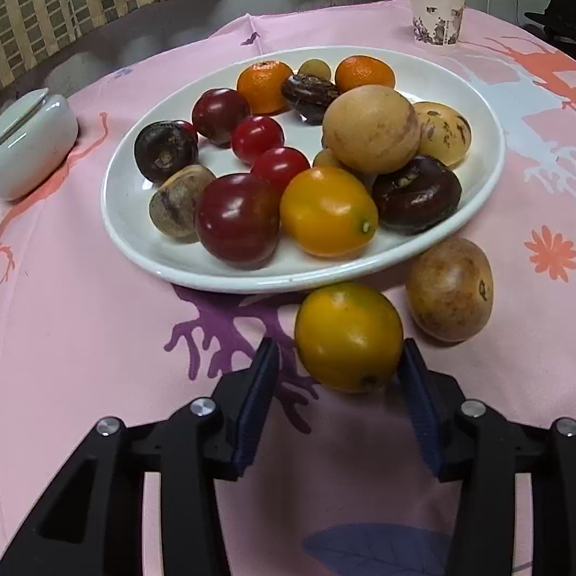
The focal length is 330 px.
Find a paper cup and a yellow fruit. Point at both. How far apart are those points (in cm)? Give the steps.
Paper cup: at (436, 3), depth ≈ 26.4 cm
Yellow fruit: at (347, 326), depth ≈ 10.0 cm
Gap across the image ≈ 31.7 cm
Depth gap = 26.4 - 10.0 = 16.4 cm
Distance = √(gap across the image² + depth gap²) = √(31.7² + 16.4²) = 35.7 cm
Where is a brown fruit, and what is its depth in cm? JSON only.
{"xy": [448, 286], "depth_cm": 11.3}
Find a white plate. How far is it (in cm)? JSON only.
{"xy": [126, 192], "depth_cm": 17.4}
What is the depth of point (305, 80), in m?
0.206
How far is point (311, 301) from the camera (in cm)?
11.2
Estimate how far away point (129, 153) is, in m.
0.190
